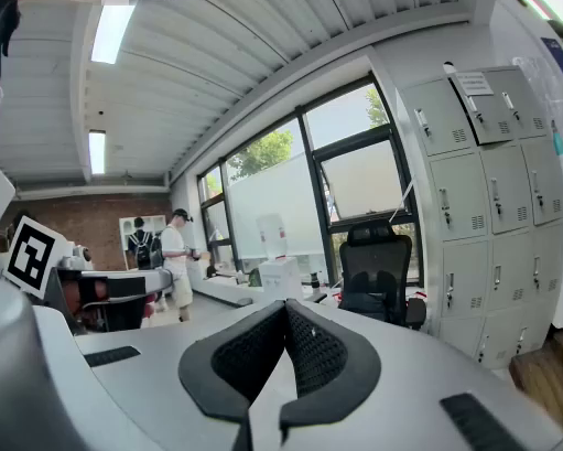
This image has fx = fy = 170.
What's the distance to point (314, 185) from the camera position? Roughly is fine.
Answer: Depth: 1.79 m.
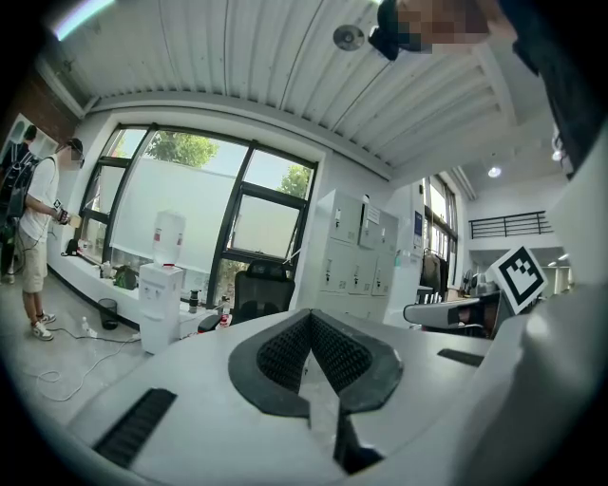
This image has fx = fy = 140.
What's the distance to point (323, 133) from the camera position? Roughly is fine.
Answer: Depth: 1.64 m.
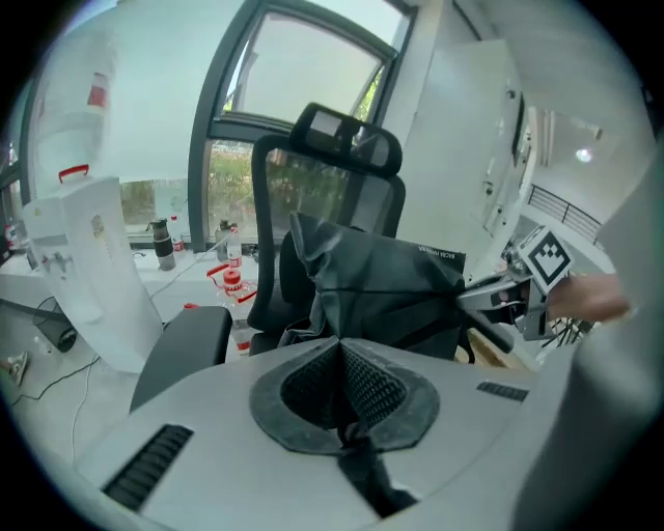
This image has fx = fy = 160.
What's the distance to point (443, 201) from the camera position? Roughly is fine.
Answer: Depth: 0.52 m.
